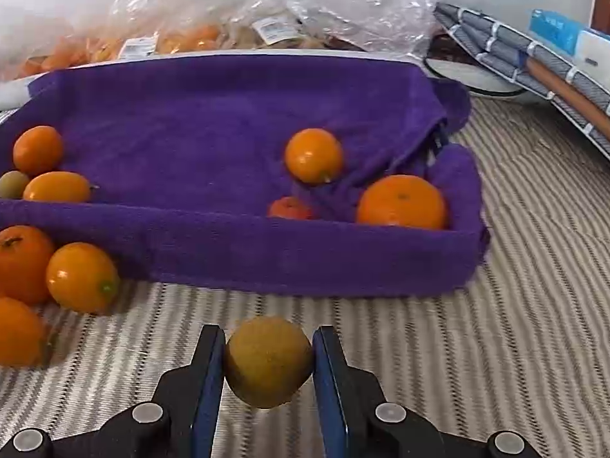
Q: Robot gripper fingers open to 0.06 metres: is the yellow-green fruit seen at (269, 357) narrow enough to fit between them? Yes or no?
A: yes
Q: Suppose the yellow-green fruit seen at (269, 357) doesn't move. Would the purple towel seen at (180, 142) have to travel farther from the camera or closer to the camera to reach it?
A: closer
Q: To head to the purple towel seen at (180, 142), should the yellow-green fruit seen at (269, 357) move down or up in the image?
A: up
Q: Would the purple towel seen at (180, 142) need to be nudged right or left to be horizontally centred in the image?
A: right
